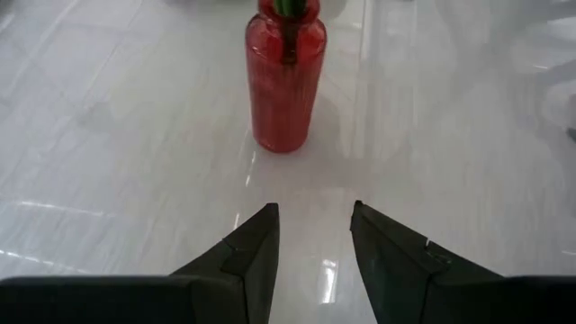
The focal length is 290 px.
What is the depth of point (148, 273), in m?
0.222
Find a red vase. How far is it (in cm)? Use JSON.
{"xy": [284, 40], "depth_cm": 17.3}
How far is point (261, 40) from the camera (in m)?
0.177
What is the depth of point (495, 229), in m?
0.258
